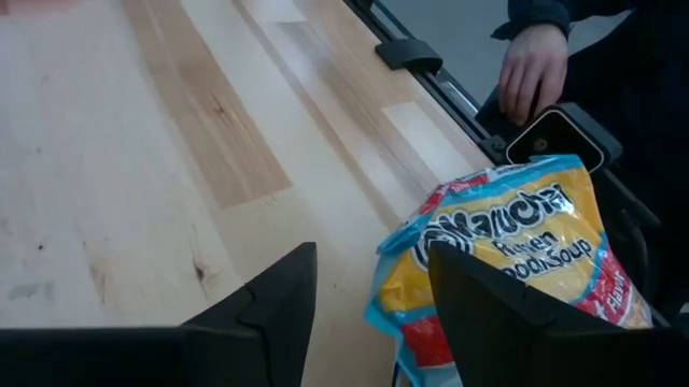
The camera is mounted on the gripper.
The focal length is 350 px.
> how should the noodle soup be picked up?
gently, so the noodles don't get crushed
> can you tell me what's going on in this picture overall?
a black gripper is over a light wooden table, with a shiny maruchan ramen noodle soup packet by its right finger. past the table edge, someone in dark clothes has a hand near a dark device.
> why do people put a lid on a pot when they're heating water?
it keeps the heat in so the water boils sooner.
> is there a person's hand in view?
yes, near the top right
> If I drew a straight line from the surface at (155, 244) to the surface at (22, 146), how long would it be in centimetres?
7.1
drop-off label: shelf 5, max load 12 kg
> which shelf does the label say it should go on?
shelf 5
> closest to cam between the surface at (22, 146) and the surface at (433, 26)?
surface at (22, 146)
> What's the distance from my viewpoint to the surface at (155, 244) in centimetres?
13.8
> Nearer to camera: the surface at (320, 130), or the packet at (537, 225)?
packet at (537, 225)
